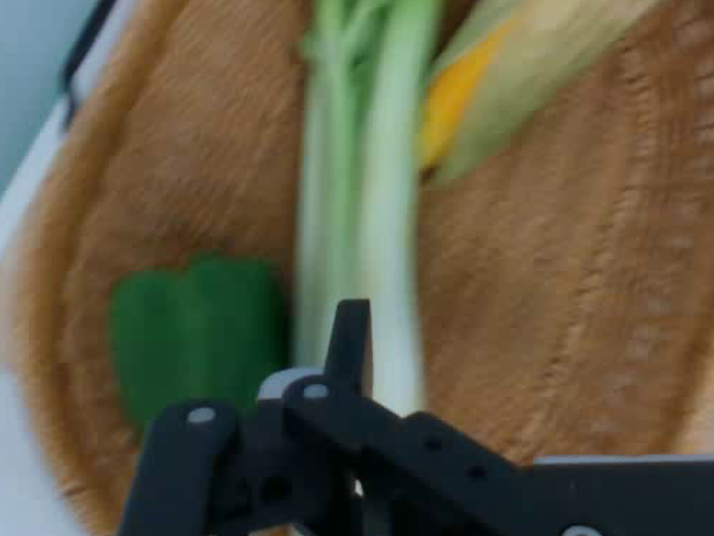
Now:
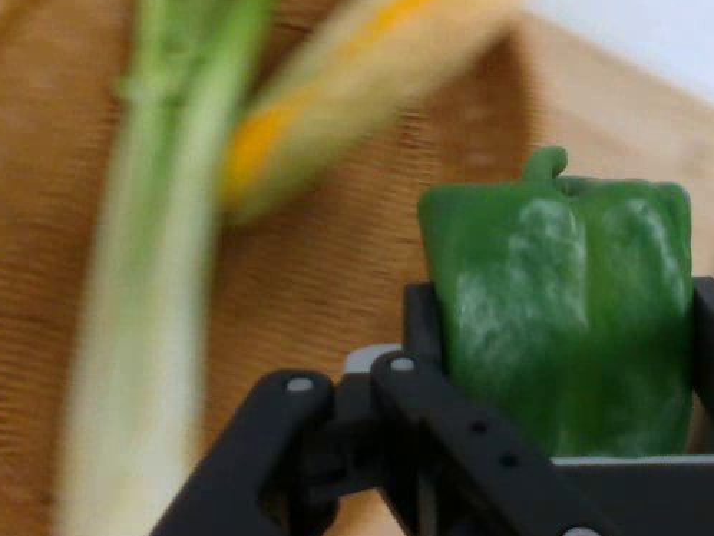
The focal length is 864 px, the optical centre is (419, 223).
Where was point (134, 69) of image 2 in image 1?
[315, 26]
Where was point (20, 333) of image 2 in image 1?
hidden
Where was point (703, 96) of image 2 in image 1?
out of view
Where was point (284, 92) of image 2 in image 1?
[480, 30]
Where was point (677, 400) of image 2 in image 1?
out of view
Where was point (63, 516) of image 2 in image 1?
hidden
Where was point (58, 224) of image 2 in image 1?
[255, 196]
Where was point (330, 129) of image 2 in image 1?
[535, 66]
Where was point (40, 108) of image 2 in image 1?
[227, 77]
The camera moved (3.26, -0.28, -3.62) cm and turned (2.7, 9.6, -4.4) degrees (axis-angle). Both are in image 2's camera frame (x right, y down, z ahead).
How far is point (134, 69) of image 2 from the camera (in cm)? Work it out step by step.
Same point in image 1: (315, 26)
Lens distortion: small
Corrected for the turn = (315, 26) rotated by (-2.7, -9.6, 4.4) degrees = (180, 49)
Parallax in x = 180 - 134 = 46 px
Pixels from centre = 180 - 419 = -239 px
Depth = (focal length * move right - pixels from centre * move ahead) / parallax = (864 * 3.26 - (-239) * (-3.62)) / 46 = (2816.64 - 865.18) / 46 = 1951.46 / 46 = 42.4 cm
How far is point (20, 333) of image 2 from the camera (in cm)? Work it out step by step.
Same point in image 1: hidden, so can't triangulate
Depth ≈ 41.6 cm
